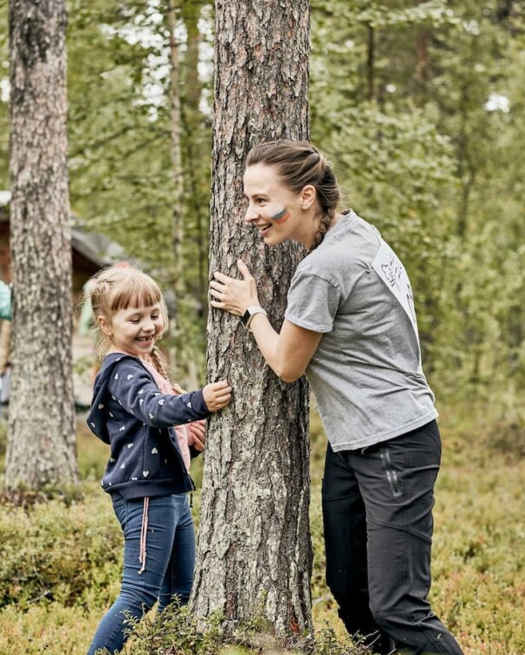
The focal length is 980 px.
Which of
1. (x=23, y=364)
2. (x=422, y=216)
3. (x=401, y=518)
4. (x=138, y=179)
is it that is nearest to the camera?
(x=401, y=518)

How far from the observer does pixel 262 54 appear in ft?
13.1

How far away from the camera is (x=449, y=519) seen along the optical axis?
748 centimetres

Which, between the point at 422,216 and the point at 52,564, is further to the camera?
the point at 422,216

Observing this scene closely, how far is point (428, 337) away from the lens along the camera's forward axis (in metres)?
15.6

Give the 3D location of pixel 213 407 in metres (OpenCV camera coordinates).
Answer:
(-0.19, 0.32, 3.86)

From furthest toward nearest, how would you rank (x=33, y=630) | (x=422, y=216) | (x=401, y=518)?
(x=422, y=216)
(x=33, y=630)
(x=401, y=518)

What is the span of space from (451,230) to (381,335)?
1341 cm

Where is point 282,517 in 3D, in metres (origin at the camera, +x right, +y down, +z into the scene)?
(0.08, 0.77, 3.93)

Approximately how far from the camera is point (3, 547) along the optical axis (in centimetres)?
563

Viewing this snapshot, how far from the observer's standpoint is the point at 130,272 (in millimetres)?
4164

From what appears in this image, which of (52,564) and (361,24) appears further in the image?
(361,24)

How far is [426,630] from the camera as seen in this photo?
349cm

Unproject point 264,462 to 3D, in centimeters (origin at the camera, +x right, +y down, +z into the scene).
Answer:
(1, 54, 390)

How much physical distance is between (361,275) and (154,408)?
982 millimetres

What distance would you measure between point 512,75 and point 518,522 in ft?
42.8

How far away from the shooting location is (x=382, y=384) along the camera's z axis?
3510 mm

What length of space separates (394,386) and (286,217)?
727mm

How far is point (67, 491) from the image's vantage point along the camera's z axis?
7.18 m

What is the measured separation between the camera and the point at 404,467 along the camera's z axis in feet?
11.5

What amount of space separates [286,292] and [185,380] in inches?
273

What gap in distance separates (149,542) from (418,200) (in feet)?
26.8

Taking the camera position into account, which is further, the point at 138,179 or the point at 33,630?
the point at 138,179
